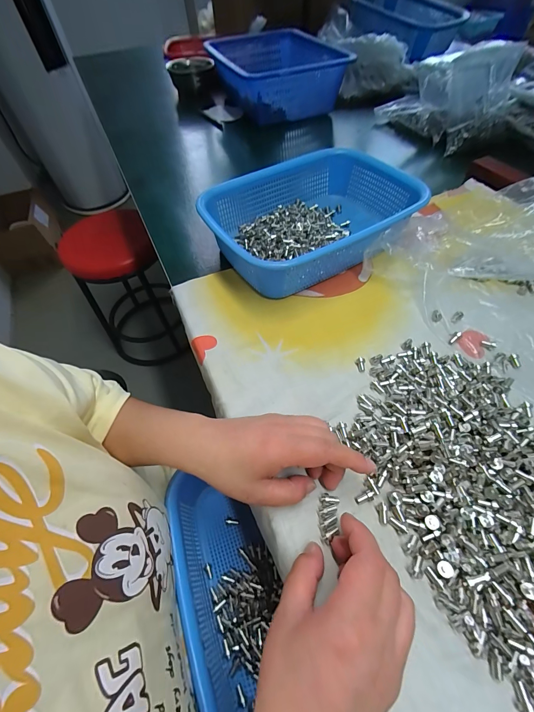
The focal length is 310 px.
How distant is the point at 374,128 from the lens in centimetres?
72.2

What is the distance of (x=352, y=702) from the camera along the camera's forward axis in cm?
15.6

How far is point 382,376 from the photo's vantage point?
1.086 ft

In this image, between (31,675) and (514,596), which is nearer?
(31,675)

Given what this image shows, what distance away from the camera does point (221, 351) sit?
0.37 meters

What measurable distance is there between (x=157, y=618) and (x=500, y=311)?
46.1 centimetres

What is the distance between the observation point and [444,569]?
0.751 ft

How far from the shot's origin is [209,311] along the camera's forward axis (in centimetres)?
40.2

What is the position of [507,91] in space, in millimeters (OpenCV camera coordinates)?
(476, -523, 614)

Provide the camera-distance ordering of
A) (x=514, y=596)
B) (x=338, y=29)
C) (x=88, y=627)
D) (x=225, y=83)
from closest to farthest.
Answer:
(x=88, y=627), (x=514, y=596), (x=225, y=83), (x=338, y=29)

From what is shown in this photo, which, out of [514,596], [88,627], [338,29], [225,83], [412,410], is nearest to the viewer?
[88,627]

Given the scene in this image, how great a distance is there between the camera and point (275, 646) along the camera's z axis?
0.18 metres

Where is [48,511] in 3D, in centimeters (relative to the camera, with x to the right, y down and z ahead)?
(-13.8, 9.8, 19.6)

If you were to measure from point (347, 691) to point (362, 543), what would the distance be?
71 mm

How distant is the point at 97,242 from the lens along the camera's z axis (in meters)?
0.92

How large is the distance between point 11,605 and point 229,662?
25.0 cm

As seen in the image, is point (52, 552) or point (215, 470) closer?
point (52, 552)

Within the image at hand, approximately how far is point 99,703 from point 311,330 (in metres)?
0.34

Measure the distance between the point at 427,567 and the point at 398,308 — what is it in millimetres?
273

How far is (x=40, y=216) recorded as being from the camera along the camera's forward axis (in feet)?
5.79

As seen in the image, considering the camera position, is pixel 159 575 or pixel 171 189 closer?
pixel 159 575

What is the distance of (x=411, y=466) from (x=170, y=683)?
235 millimetres

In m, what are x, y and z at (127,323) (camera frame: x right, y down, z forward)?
(-0.664, -0.156, 1.484)
